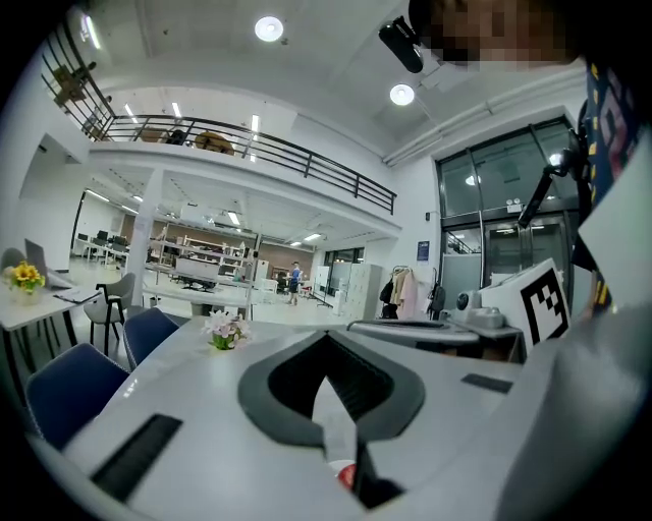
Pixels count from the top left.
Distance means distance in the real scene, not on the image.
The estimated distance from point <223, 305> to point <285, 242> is 3.70 m.
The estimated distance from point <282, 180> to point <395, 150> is 3.90 m.
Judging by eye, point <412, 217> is 3.57 m from the camera.
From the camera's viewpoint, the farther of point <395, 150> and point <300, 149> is point <395, 150>.
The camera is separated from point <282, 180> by 2.46 m.
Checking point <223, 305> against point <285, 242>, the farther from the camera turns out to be point <285, 242>.
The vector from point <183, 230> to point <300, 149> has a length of 5.24 m.
